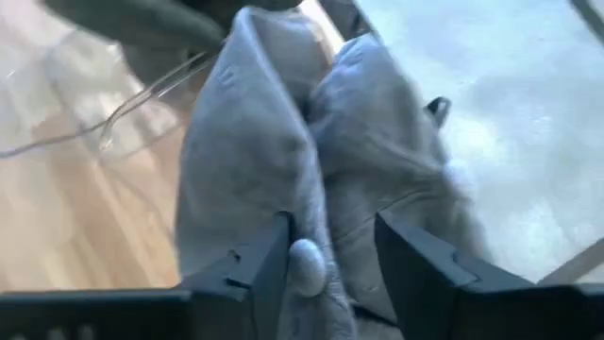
Input: need to line the fingers up with the top button located at column 304, row 266, which way, left or right?
Output: left
